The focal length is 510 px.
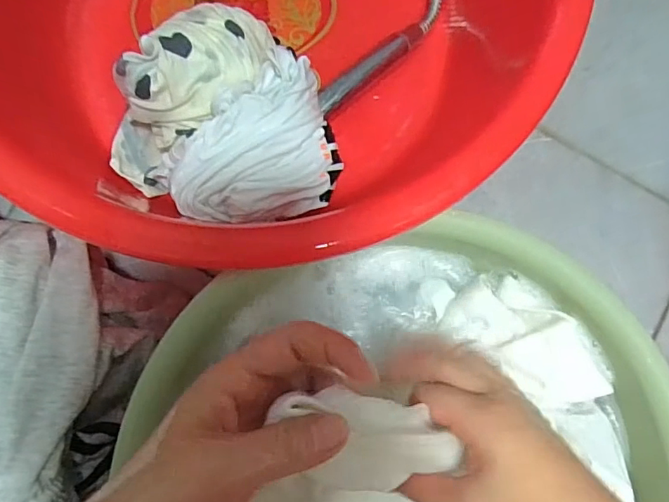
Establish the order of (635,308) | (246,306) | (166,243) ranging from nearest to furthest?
(166,243), (246,306), (635,308)

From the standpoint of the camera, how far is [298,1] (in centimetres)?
51.8

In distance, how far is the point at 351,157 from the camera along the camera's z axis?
50.9cm

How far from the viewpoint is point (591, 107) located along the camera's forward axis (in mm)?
538

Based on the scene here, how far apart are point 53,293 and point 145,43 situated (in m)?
0.200

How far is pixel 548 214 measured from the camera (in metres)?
0.511

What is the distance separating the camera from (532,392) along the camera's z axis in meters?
0.375

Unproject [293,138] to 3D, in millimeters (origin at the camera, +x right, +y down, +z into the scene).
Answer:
(-33, -90, 409)

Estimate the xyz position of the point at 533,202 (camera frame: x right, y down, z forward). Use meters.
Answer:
(0.196, -0.048, 0.511)

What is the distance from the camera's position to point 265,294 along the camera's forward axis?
14.72 inches

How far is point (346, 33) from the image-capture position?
529 millimetres

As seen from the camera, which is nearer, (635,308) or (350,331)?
(350,331)

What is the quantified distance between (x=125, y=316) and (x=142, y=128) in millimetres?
182

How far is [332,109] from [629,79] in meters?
0.311

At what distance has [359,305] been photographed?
1.270ft

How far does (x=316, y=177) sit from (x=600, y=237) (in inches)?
11.71

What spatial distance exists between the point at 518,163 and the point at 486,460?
34.2cm

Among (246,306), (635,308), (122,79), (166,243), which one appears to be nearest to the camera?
(166,243)

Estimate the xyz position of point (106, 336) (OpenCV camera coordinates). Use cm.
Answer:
(-16.6, 6.2, 36.7)

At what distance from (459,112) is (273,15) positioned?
21.2cm

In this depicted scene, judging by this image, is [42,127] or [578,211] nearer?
[42,127]

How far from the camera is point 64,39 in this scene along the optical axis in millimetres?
478
